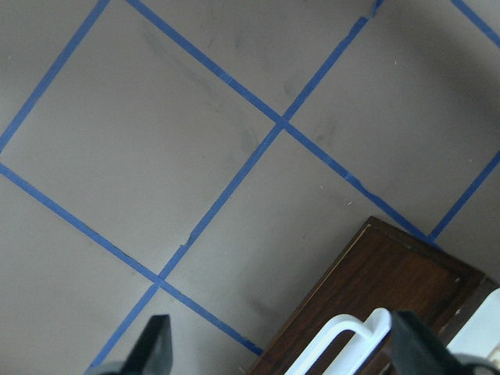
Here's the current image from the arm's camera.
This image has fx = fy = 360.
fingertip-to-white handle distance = 16.4 cm
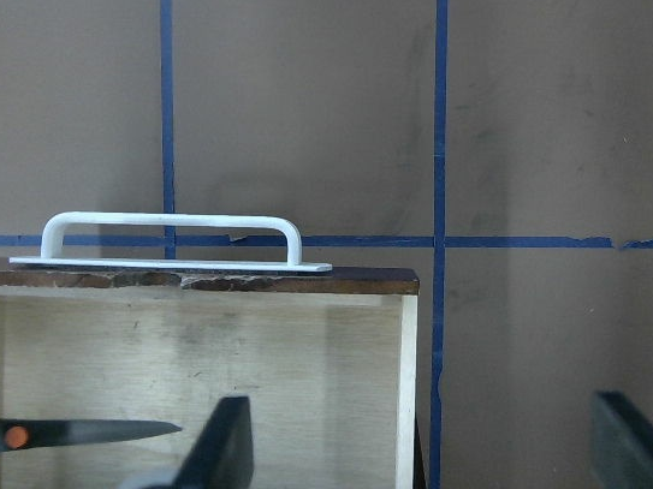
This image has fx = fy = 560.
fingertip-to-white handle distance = 30.0 cm
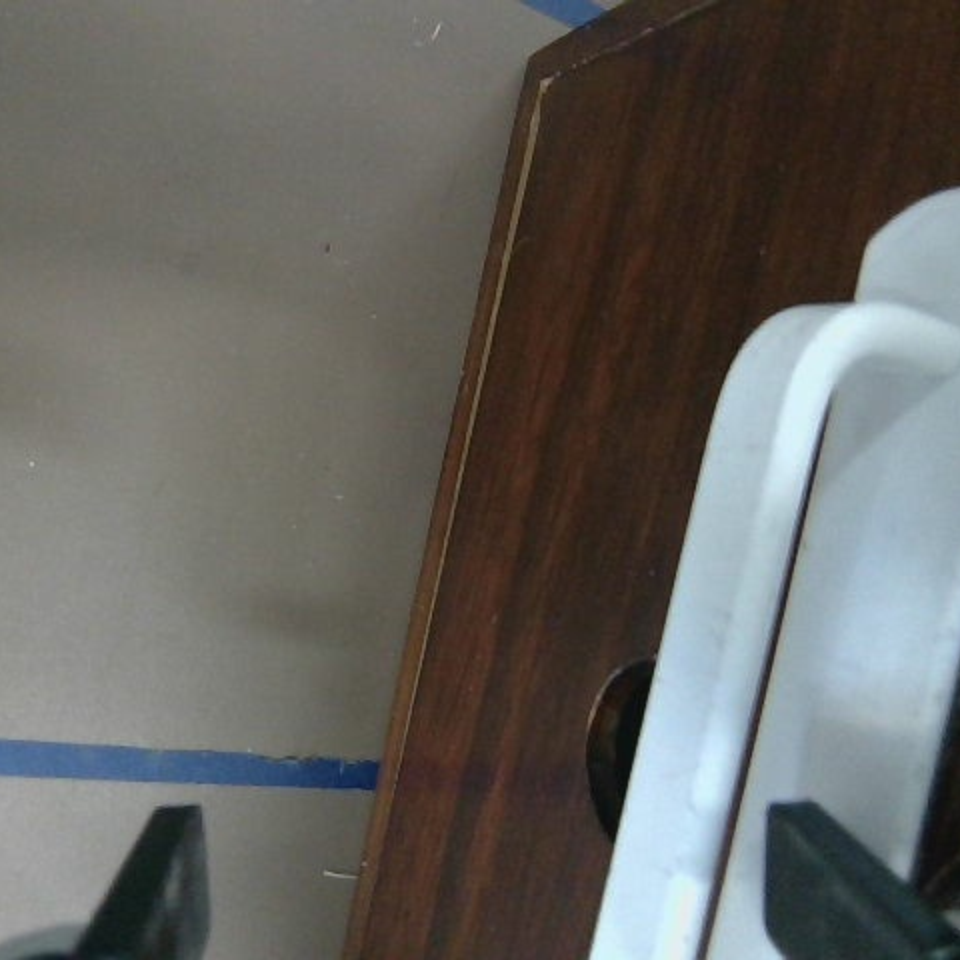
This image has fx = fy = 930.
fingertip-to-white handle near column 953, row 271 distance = 11.4 cm
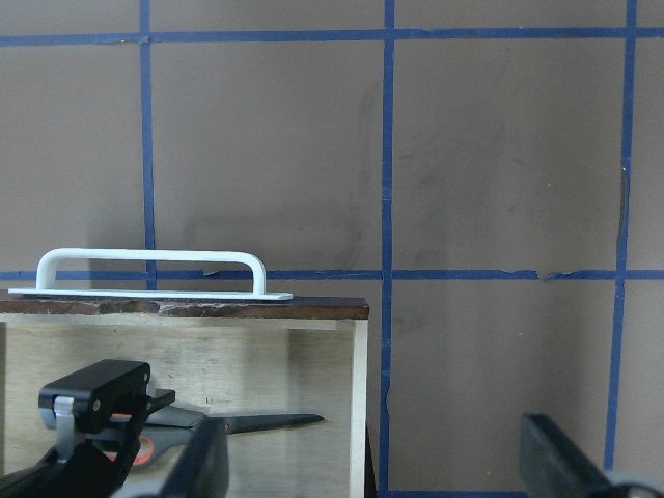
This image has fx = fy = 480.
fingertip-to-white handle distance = 29.7 cm
